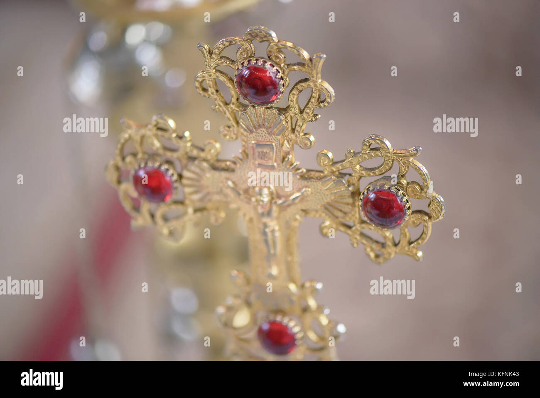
> Is it the gemstone setting at (259, 81) or the spot at (87, 73) that's farther from the camera?
spot at (87, 73)
> Range to the spot at (248, 330) (centimeters)?
24
> Give me the depth of the spot at (307, 203). (in centimeters)
23
> From the gemstone setting at (259, 81), how far is the spot at (213, 339) (centimeters)?
12
> Tell me how far into the scene the spot at (213, 339) sits, measured from the camera. (in centimeters)
30
> In the actual world, the spot at (248, 330) is how far from the spot at (307, 203) (centimeters)?
4
